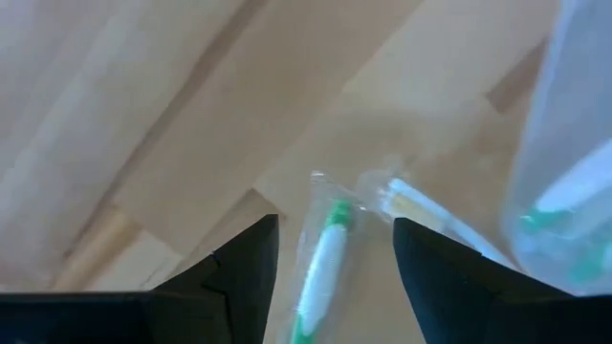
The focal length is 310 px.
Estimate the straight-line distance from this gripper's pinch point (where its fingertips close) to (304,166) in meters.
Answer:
0.04

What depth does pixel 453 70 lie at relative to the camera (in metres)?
0.12

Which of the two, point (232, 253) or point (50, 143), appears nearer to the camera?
point (232, 253)

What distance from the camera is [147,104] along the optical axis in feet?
0.42

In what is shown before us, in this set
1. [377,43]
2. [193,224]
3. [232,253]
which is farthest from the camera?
[193,224]

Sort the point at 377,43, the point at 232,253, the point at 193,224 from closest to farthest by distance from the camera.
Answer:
the point at 232,253 → the point at 377,43 → the point at 193,224

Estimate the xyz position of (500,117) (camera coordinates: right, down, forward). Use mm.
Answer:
(78, -24, 125)

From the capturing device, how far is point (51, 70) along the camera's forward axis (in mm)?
126

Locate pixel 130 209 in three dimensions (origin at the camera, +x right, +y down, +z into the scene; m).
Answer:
(-0.083, 0.016, 0.143)

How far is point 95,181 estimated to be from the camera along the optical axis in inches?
5.51

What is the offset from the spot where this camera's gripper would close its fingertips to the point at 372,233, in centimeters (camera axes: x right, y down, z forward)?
(1.9, 0.8, 3.3)

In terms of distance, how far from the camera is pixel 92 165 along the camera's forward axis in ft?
0.45

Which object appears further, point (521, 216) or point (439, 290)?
point (521, 216)

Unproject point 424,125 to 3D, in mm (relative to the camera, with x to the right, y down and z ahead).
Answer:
(48, -20, 128)

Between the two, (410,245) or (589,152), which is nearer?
(410,245)

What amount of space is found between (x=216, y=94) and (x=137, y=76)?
0.03 meters

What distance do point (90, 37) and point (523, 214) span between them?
0.20m

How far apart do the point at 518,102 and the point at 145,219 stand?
17.0 cm

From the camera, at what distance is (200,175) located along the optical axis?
0.14m

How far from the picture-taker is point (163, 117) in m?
0.13

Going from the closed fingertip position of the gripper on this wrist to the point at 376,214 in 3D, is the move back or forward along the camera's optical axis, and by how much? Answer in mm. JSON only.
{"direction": "forward", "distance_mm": 30}

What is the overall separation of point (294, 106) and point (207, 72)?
0.122 ft

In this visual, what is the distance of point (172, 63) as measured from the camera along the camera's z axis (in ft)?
0.41

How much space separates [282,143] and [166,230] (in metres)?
0.07

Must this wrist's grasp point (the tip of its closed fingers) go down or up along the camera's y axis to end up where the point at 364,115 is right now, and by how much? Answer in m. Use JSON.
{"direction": "up", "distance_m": 0.044}

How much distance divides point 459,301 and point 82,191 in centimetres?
15.8

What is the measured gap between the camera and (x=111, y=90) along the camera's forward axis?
0.419ft
